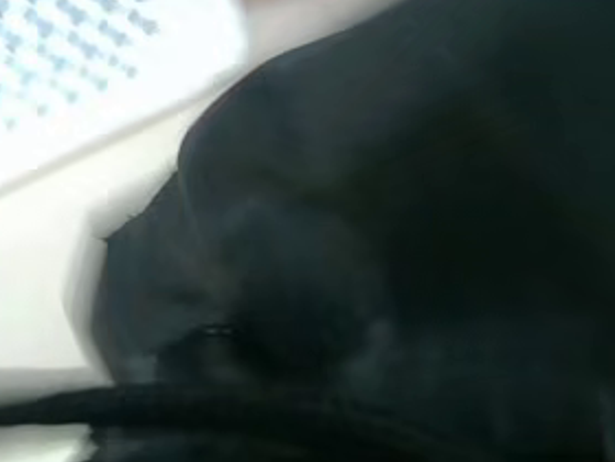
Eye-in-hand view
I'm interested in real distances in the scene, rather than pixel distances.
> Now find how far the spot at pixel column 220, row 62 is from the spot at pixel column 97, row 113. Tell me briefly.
~0.062 m
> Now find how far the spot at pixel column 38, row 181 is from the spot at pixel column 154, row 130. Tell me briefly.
~0.055 m
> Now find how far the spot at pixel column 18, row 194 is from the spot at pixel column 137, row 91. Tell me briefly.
~0.072 m
